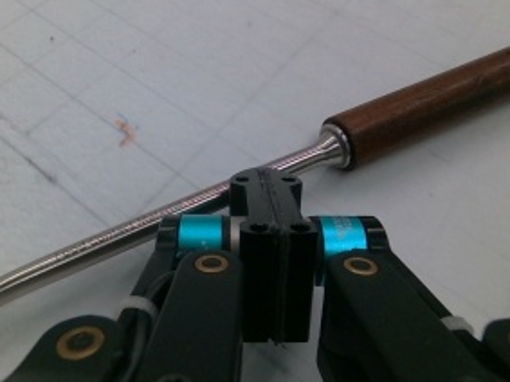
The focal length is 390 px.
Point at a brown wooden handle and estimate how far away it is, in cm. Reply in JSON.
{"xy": [399, 116], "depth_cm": 12.0}
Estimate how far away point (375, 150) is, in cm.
12.0
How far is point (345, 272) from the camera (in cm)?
6.8
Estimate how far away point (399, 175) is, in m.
0.12
